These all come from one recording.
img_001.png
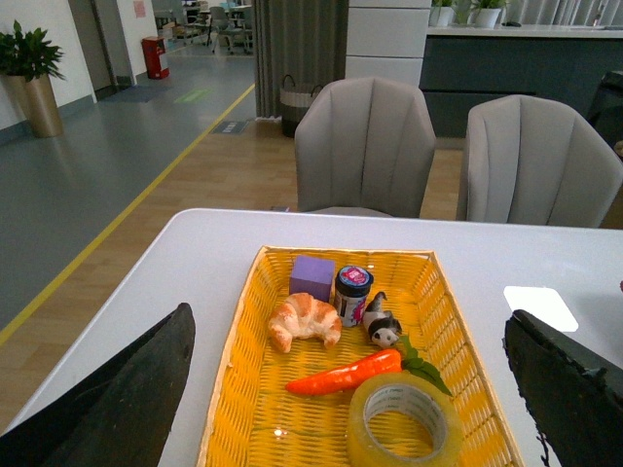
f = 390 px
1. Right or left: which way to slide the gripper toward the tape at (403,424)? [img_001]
Right
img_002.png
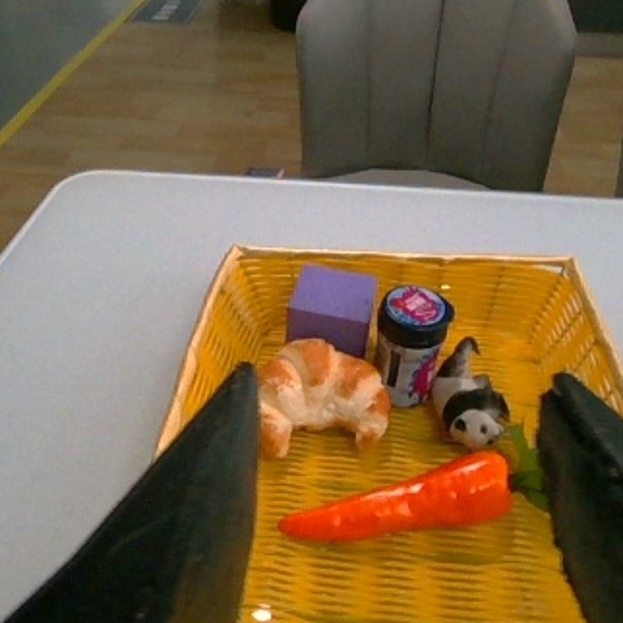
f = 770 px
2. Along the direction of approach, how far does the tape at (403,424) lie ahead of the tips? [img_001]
Roughly 191 mm
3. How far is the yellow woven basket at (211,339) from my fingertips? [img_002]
Roughly 444 mm
